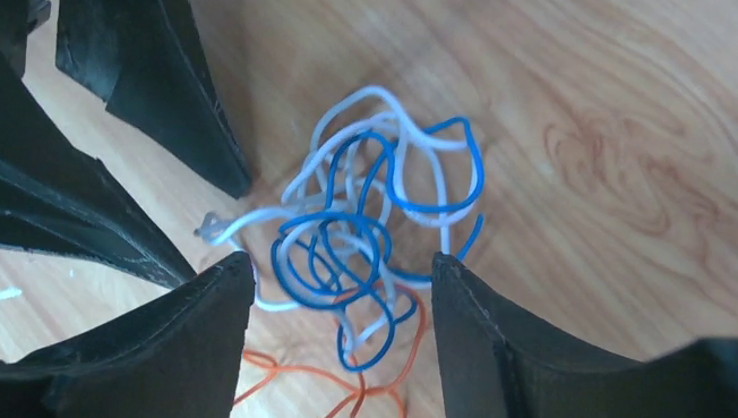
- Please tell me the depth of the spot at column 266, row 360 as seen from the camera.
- Roughly 202 millimetres from the viewpoint.
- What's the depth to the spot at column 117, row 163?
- That's 206 millimetres.
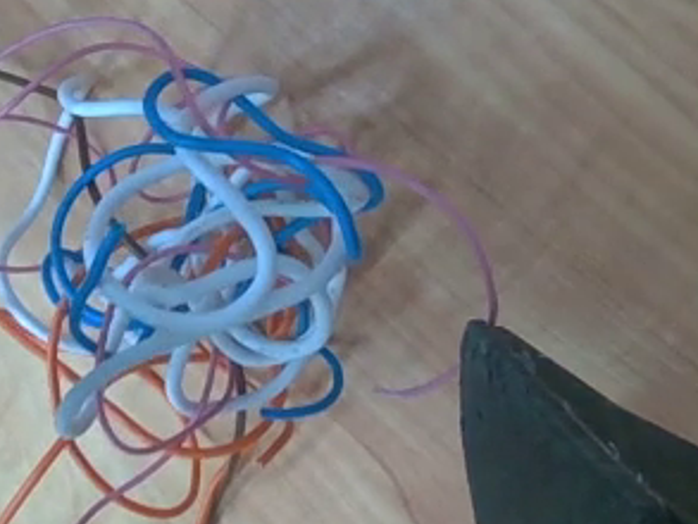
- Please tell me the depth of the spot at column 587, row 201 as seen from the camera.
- Roughly 166 millimetres from the viewpoint.
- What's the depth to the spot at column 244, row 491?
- That's 219 millimetres.
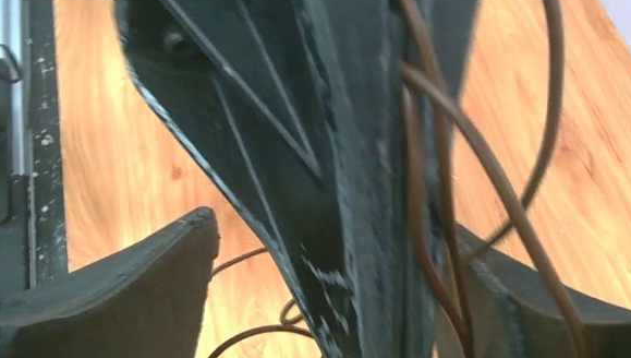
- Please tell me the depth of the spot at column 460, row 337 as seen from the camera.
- Roughly 97 millimetres from the viewpoint.
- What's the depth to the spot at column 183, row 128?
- That's 89 millimetres.
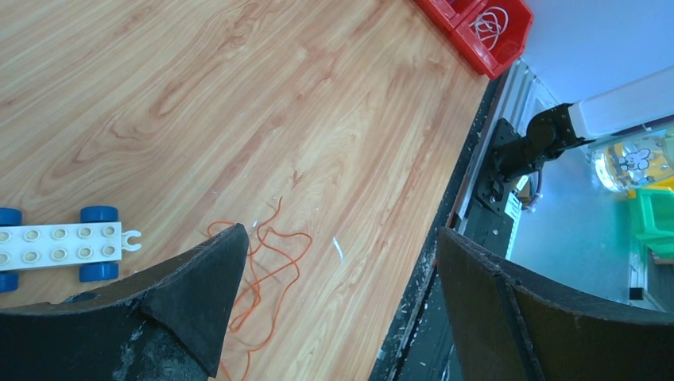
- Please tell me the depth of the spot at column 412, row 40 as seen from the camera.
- Roughly 587 millimetres from the viewpoint.
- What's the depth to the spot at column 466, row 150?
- That's 594 millimetres.
